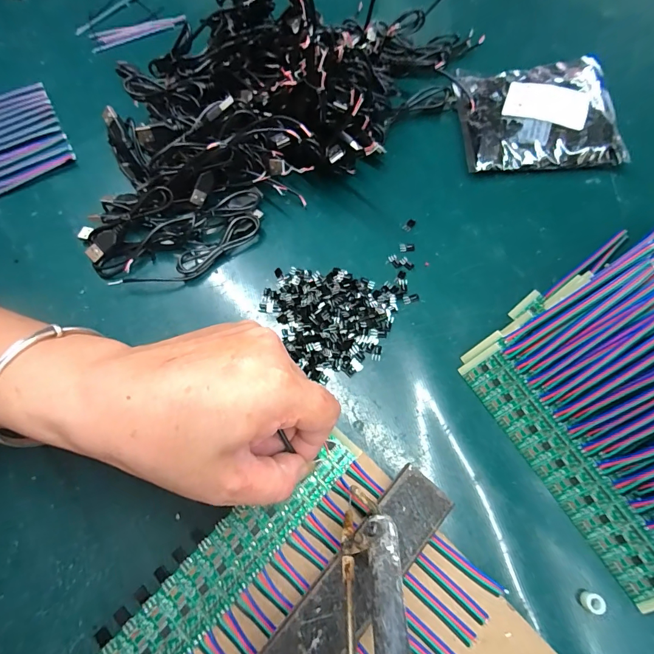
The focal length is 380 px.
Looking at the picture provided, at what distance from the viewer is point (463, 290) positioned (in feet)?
0.990

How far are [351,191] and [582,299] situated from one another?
0.671 ft

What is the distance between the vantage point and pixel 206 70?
34.5 cm

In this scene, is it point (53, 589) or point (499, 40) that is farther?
point (499, 40)

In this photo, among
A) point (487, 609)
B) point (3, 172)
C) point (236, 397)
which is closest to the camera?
point (236, 397)

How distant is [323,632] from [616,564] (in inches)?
6.88

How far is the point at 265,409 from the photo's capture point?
0.160 metres

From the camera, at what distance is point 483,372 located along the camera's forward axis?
266 mm

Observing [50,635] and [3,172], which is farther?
[3,172]

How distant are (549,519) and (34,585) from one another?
0.314 meters

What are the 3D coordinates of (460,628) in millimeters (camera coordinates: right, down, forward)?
(65, 147, 187)

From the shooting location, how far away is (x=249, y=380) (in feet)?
0.527

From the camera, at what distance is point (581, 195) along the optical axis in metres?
0.332

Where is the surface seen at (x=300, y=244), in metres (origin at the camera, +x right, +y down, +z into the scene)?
(-0.023, -0.070, 0.327)

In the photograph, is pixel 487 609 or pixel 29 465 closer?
pixel 487 609

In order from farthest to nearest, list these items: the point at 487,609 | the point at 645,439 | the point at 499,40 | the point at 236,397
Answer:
the point at 499,40 → the point at 645,439 → the point at 487,609 → the point at 236,397

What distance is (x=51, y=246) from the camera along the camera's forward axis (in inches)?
13.01

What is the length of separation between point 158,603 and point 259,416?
12.3 cm

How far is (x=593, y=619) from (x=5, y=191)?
0.554 meters

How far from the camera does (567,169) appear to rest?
0.339 metres

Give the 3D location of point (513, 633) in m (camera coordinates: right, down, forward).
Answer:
(0.091, 0.149, 0.186)

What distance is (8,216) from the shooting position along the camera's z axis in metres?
0.345

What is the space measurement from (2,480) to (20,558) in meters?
0.054
